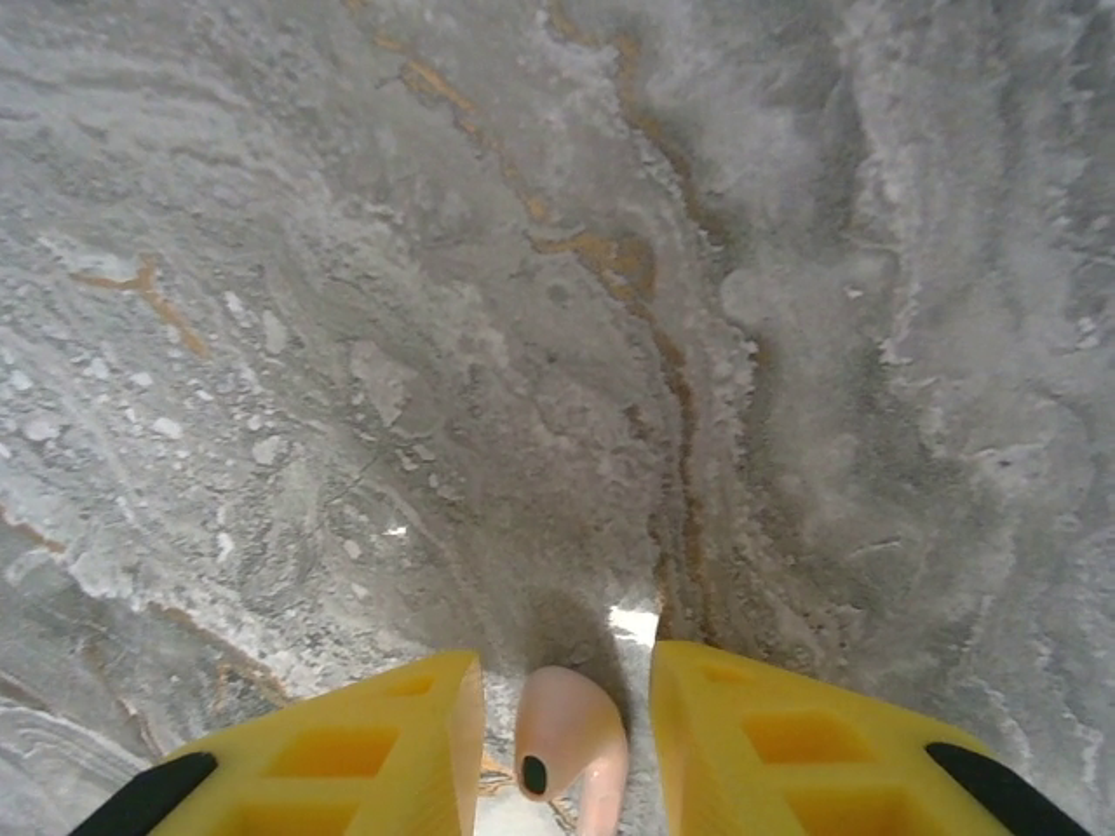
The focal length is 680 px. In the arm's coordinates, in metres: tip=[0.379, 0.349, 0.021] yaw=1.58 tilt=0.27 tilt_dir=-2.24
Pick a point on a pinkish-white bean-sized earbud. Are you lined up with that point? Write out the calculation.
Pinkish-white bean-sized earbud: pixel (570, 732)
Going straight down, the gripper lands at: (567, 676)
Offset right in the image ≈ 0.002 m
Offset up in the image ≈ -0.004 m
Image right, in the arm's axes = (cos(yaw), sin(yaw)) = (cos(1.58), sin(1.58)) = (-0.009, 1.000)
Image up, in the arm's axes = (-sin(yaw), cos(yaw)) = (-1.000, -0.009)
Move = offset right · image right + offset up · image up = 0.002 · (-0.009, 1.000) + (-0.004) · (-1.000, -0.009) = (0.004, 0.002) m
Goal = tip + move = (0.379, 0.349) + (0.004, 0.002) = (0.383, 0.351) m
Length of the move = √(0.004² + 0.002²) = 0.004 m
Lined up (within 0.02 m)? 0.004 < 0.02, so yes
